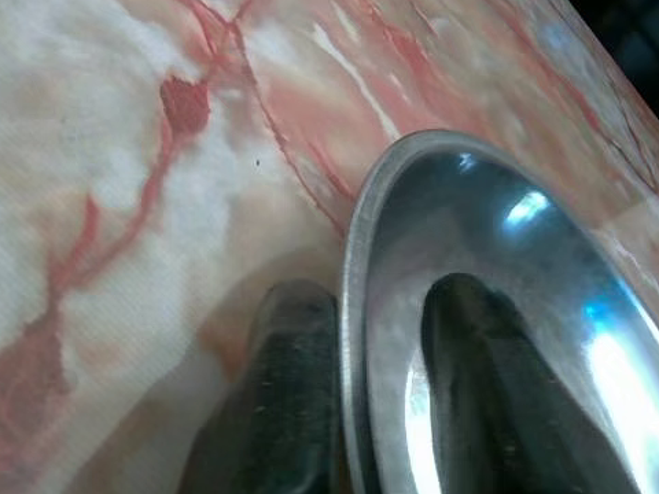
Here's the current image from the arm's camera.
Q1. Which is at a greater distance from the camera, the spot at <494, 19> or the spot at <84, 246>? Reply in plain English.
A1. Comparing the spot at <84, 246> and the spot at <494, 19>, the more distant object is the spot at <494, 19>.

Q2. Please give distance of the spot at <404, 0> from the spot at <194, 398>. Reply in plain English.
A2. The 3D distance between the spot at <404, 0> and the spot at <194, 398> comes to 27 cm.

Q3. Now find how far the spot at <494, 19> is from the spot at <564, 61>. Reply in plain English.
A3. The real-world distance between the spot at <564, 61> and the spot at <494, 19> is approximately 14 cm.

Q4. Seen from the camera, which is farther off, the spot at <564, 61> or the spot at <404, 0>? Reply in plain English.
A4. Of the spot at <564, 61> and the spot at <404, 0>, the one farther from the camera is the spot at <564, 61>.

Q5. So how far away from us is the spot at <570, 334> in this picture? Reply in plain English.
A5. The spot at <570, 334> sits 21 cm from the camera.

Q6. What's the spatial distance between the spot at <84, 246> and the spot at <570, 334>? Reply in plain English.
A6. The real-world distance between the spot at <84, 246> and the spot at <570, 334> is approximately 17 cm.

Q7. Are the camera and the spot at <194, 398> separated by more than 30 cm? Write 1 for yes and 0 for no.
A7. 0

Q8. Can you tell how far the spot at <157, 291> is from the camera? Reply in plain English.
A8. Relative to the camera, the spot at <157, 291> sits at a depth of 12 cm.

